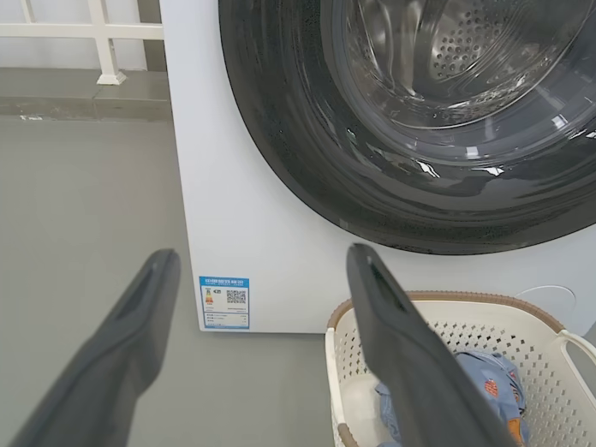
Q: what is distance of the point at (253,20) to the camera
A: 0.326 metres.
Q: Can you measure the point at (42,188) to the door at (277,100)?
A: 0.716 metres.
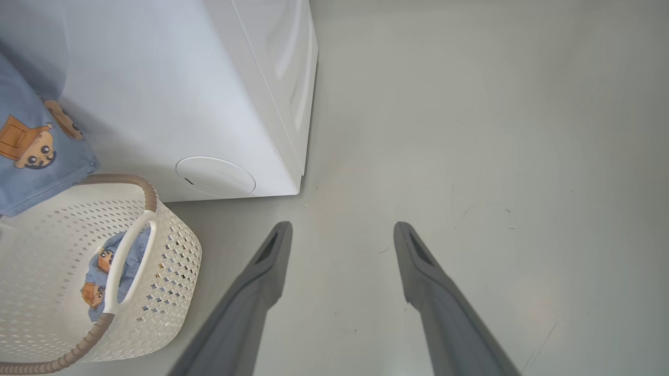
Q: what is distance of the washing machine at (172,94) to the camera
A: 0.235 metres.
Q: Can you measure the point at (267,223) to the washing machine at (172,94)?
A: 0.222 metres.
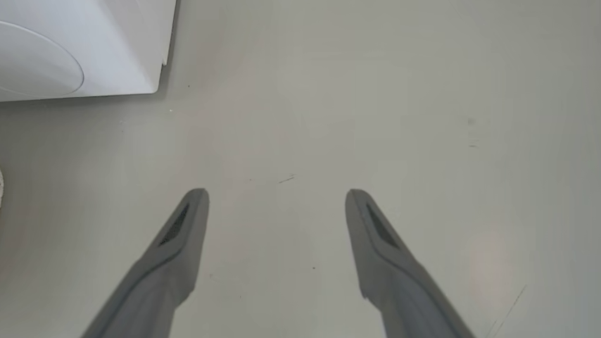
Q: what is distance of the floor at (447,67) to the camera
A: 0.357 metres.
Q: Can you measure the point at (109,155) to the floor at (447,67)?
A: 0.346 metres.
